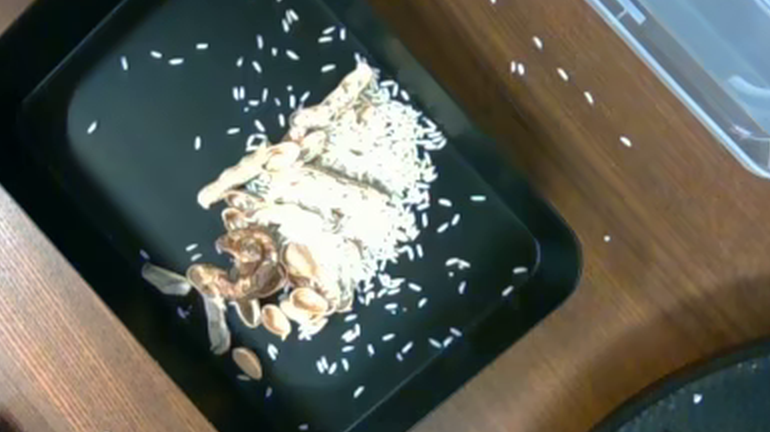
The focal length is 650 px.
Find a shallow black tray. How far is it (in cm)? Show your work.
Location: (81, 127)
Edges: (116, 311), (405, 49)
Size in the image = √((405 - 116)² + (311 - 49)²) = 390 px
True size ≈ 19.1 cm
Depth = focal length × true size / size in the image = 650 × 19.1 / 390 = 31.8 cm
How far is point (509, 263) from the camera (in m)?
0.331
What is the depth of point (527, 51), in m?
0.326
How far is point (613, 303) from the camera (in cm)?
32.9
